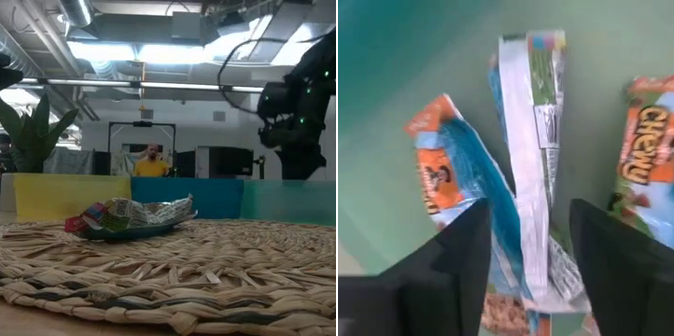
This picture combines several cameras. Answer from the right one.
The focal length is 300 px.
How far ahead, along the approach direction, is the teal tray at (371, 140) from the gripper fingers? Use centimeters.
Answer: About 7.2 cm, forward only.
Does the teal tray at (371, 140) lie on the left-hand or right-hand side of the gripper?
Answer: Pretty sure it's left.
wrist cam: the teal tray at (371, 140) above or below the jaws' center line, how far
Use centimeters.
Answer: Go 0.8 cm up.
